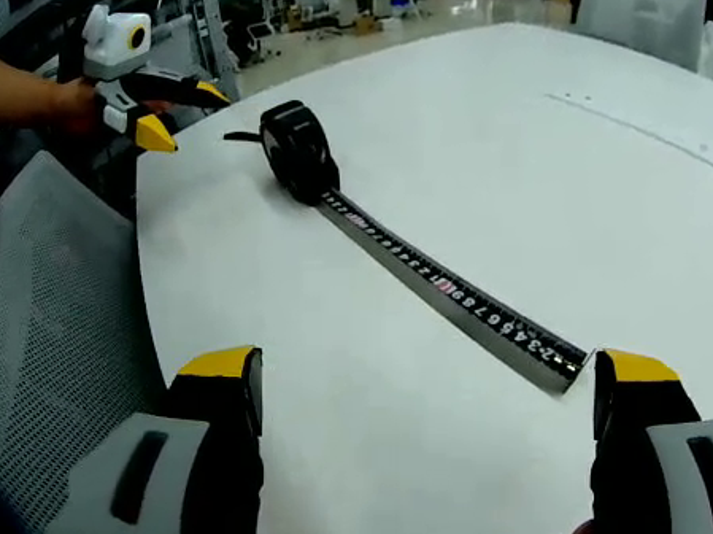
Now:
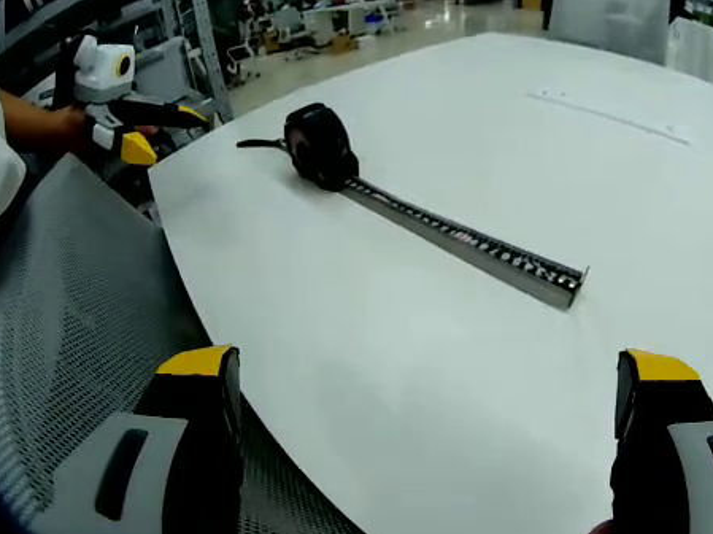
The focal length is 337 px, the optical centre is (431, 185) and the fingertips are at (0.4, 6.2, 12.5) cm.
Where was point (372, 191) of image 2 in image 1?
[349, 210]
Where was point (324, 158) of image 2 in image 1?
[297, 166]
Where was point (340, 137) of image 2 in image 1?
[315, 142]
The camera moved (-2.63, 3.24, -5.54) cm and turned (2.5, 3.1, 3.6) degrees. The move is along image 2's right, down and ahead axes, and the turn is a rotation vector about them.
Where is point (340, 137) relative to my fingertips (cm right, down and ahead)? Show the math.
Match in image 1: (315, 142)
Lens distortion: small
Without the rotation = (315, 142) rotated by (-2.5, -3.1, -3.6) degrees = (293, 164)
Shift in x = 293 - 340 = -47 px
Pixels from centre = 293 - 431 = -138 px
Depth = (focal length * move right - pixels from centre * move ahead) / shift = (337 * (-2.63) - (-138) * (-5.54)) / (-47) = (-886.31 - 764.52) / (-47) = -1650.83 / (-47) = 35.1 cm
Right of the camera: about -9.7 cm
Down from the camera: about -5.2 cm
From the fingertips = (right, down, depth) - fingertips = (-9.7, -5.2, 35.1) - (0.4, 6.2, 12.5) = (-10.1, -11.4, 22.6) cm
Between the fingers? no
